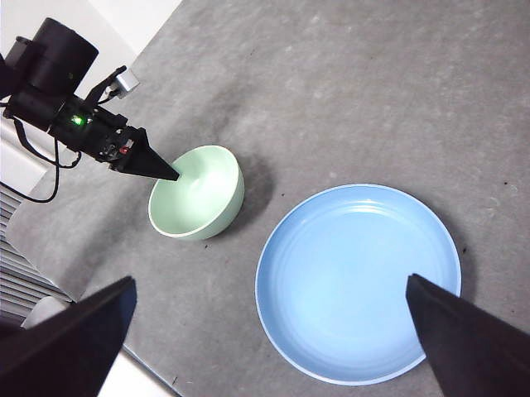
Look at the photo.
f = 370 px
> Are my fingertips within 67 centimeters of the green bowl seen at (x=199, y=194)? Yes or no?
yes
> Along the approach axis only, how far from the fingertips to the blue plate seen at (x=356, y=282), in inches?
Estimated 8.4 inches.
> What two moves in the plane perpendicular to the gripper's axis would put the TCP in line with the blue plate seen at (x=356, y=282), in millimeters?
Move the gripper 84 millimeters to the right and 143 millimeters down.
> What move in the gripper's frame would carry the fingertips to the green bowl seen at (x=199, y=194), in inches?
The hand-frame displacement from the fingertips to the green bowl seen at (x=199, y=194) is 4.0 inches to the left, 4.6 inches down and 15.4 inches forward.
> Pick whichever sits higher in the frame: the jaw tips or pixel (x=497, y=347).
The jaw tips are higher in the frame.
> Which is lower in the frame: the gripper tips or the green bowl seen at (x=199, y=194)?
In the frame, the gripper tips appear lower than the green bowl seen at (x=199, y=194).
